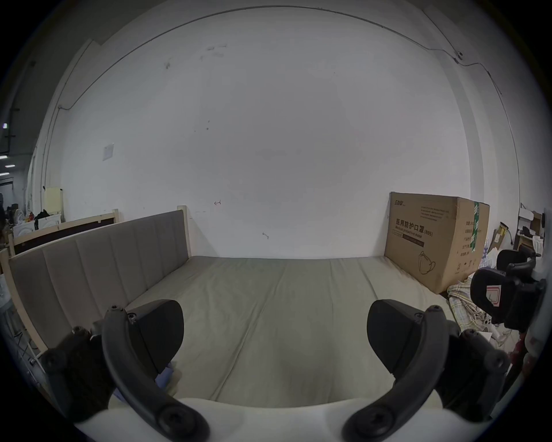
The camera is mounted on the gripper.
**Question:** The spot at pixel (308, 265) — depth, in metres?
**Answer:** ~0.999 m

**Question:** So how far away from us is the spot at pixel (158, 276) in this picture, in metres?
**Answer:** ~0.721 m

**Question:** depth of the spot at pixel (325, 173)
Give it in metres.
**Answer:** ~1.008 m

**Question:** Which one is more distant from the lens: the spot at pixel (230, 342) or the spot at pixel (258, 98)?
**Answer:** the spot at pixel (258, 98)

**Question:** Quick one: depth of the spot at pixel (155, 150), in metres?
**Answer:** ~1.014 m

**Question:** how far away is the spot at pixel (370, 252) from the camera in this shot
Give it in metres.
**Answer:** ~1.089 m

